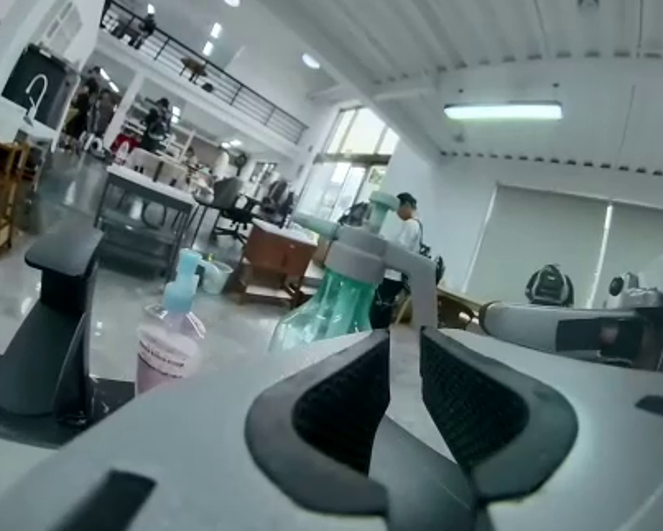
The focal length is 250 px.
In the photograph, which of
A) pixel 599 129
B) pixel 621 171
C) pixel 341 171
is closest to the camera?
pixel 599 129

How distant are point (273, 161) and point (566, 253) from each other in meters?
6.282

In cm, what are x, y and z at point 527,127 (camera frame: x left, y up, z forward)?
(-224.2, 155.6, 198.6)

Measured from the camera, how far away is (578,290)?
2.254m

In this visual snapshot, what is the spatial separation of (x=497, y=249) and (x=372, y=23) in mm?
3375

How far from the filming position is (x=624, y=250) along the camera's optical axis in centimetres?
178.8

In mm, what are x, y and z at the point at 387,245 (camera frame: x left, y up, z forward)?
(-60, 20, 265)

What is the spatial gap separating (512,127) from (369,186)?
2.798 metres

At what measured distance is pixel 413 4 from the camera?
116.0 centimetres

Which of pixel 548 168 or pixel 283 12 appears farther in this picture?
pixel 548 168

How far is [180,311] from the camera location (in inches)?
8.75

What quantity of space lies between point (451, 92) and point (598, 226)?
8.744 feet

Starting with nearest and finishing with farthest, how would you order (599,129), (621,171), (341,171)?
(599,129) → (621,171) → (341,171)

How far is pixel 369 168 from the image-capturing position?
179.86 inches

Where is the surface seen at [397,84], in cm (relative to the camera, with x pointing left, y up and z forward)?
(-66.1, 204.5, 226.1)

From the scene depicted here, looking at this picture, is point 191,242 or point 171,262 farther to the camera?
point 191,242

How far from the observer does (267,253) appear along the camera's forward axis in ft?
7.932

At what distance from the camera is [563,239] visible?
2.421 m

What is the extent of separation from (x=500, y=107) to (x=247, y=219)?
2983 mm

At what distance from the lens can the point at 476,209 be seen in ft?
10.946

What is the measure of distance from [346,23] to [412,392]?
10.961ft

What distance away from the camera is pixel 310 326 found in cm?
28.3

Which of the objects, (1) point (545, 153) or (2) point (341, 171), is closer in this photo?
(1) point (545, 153)
